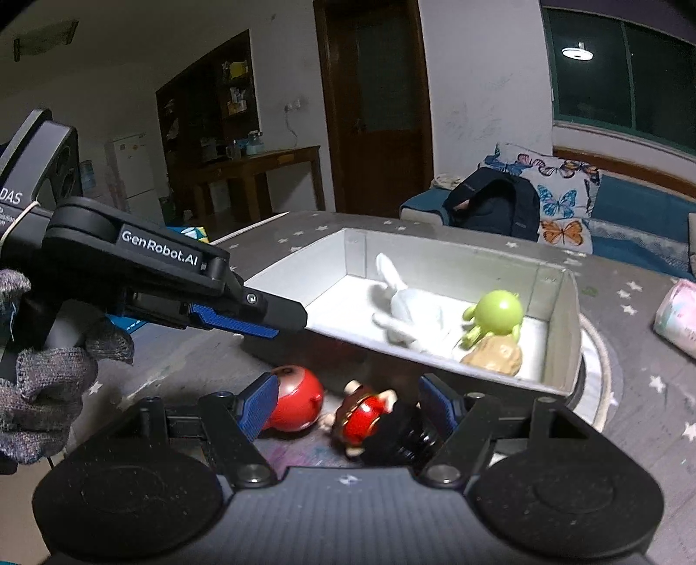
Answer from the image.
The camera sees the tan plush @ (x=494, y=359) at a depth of 224 mm.
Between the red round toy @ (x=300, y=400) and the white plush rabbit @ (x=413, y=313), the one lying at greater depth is the white plush rabbit.
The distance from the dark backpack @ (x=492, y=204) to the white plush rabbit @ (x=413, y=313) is 1132 mm.
